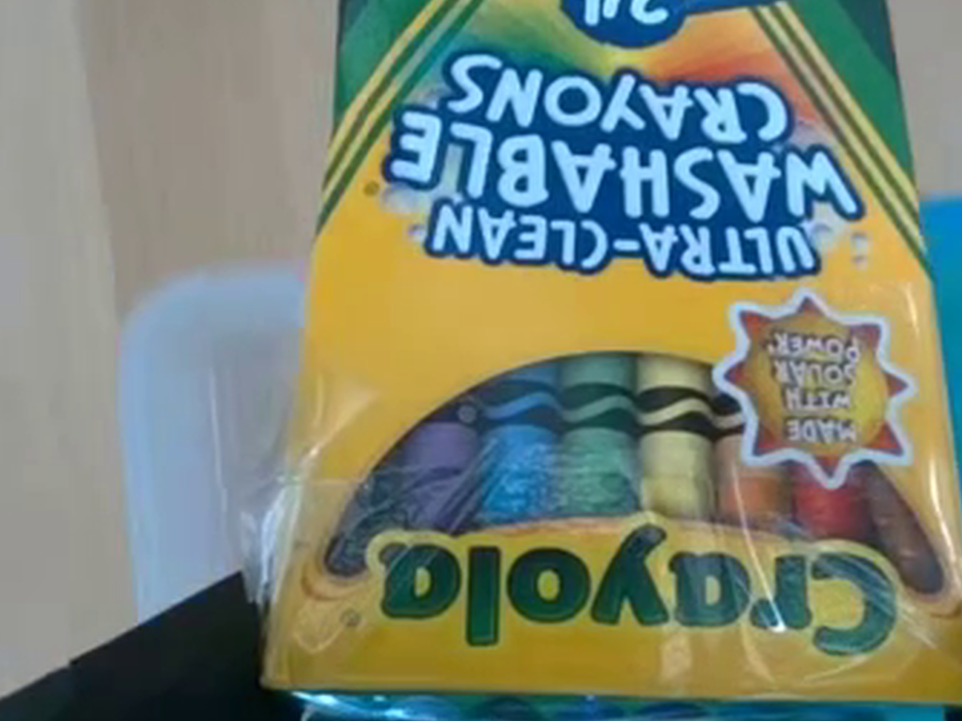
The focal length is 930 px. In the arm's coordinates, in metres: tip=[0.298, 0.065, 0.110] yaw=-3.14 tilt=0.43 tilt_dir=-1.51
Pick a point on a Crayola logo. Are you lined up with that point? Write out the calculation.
Crayola logo: pixel (615, 590)
Spot straight below the gripper: (611, 589)
Offset right in the image ≈ -0.001 m
Offset up in the image ≈ 0.001 m
Image right, in the arm's axes = (cos(yaw), sin(yaw)) = (cos(-3.14), sin(-3.14)) = (-1.000, -0.002)
Image up, in the arm's axes = (-sin(yaw), cos(yaw)) = (0.002, -1.000)
Move = offset right × image right + offset up × image up = -0.001 × (-1.000, -0.002) + 0.001 × (0.002, -1.000) = (0.001, -0.001) m
Goal = tip + move = (0.298, 0.065) + (0.001, -0.001) = (0.299, 0.064) m
Distance to move = √(0.001² + (-0.001)²) = 0.001 m
Lined up (within 0.02 m)? 0.001 < 0.02, so yes
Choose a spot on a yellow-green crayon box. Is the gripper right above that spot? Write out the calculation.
Yellow-green crayon box: pixel (615, 346)
Spot straight below the gripper: (611, 589)
Offset right in the image ≈ 0.000 m
Offset up in the image ≈ 0.026 m
Image right, in the arm's axes = (cos(yaw), sin(yaw)) = (cos(-3.14), sin(-3.14)) = (-1.000, -0.002)
Image up, in the arm's axes = (-sin(yaw), cos(yaw)) = (0.002, -1.000)
Move = offset right × image right + offset up × image up = 0.000 × (-1.000, -0.002) + 0.026 × (0.002, -1.000) = (0.000, -0.026) m
Goal = tip + move = (0.298, 0.065) + (0.000, -0.026) = (0.298, 0.039) m
Distance to move = √(0.000² + (-0.026)²) = 0.026 m
Lined up (within 0.02 m)? 0.026 ≥ 0.02, so no
